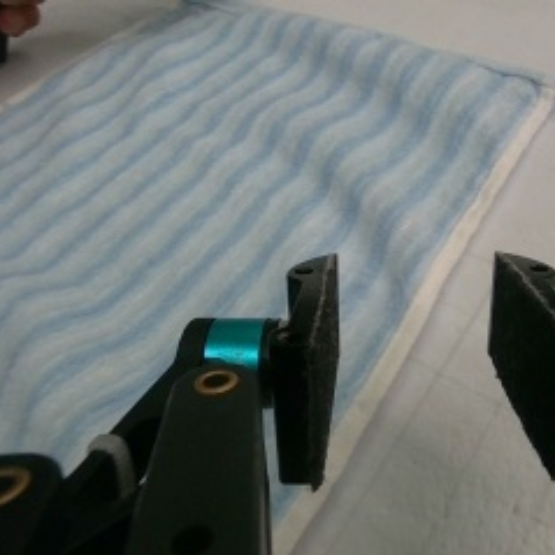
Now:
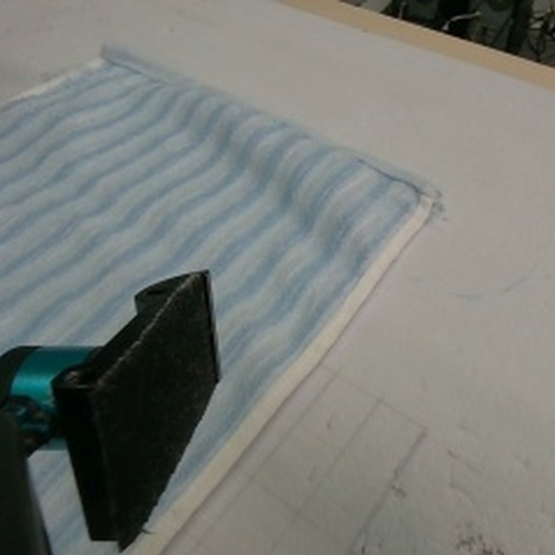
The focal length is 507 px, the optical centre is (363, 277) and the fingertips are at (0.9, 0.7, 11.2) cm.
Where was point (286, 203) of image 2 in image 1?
[396, 105]
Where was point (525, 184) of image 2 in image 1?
out of view
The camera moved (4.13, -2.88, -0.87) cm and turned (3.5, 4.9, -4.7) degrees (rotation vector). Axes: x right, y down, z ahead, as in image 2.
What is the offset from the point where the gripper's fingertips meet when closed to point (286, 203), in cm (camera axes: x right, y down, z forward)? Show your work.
Same point in image 1: (396, 105)
Lens distortion: small
With the camera's turn undone = (396, 105) rotated by (-3.5, -4.9, 4.7) degrees = (365, 141)
Parallax in x = 365 - 286 = 79 px
Pixels from centre = 365 - 363 = 2 px
Depth = (focal length * move right - pixels from centre * move ahead) / parallax = (507 * 4.13 - 2 * (-0.87)) / 79 = (2093.91 - (-1.74)) / 79 = 2095.65 / 79 = 26.5 cm
Right of the camera = (x - centre x) * depth / focal length = (286 - 363) * 26.5 / 507 = -4.0 cm
Down from the camera = (y - centre y) * depth / focal length = (203 - 277) * 26.5 / 507 = -3.9 cm
Offset = (right, down, depth) - fingertips = (-4.0, -3.9, 26.5) - (0.9, 0.7, 11.2) = (-4.9, -4.6, 15.3) cm
Between the fingers? no
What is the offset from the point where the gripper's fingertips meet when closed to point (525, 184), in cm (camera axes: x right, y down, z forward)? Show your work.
Same point in image 1: out of view, so can't triangulate
Depth by eye: about 27.4 cm
Right of the camera = (x - centre x) * depth / focal length = (525 - 363) * 27.4 / 507 = 8.8 cm
Down from the camera = (y - centre y) * depth / focal length = (184 - 277) * 27.4 / 507 = -5.0 cm
Offset = (right, down, depth) - fingertips = (8.8, -5.0, 27.4) - (0.9, 0.7, 11.2) = (7.9, -5.7, 16.2) cm
Between the fingers? no
